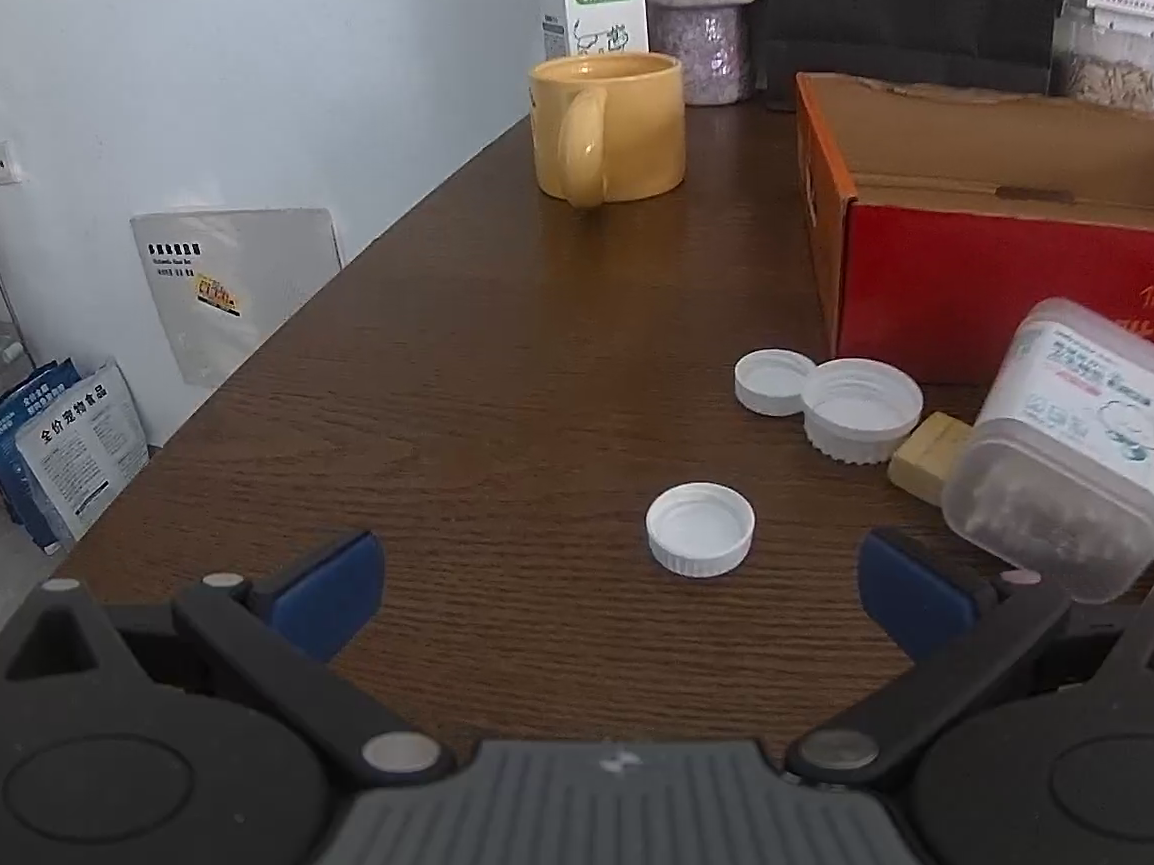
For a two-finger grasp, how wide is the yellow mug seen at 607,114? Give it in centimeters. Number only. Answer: 9.1
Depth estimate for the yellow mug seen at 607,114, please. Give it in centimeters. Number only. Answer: 40.3
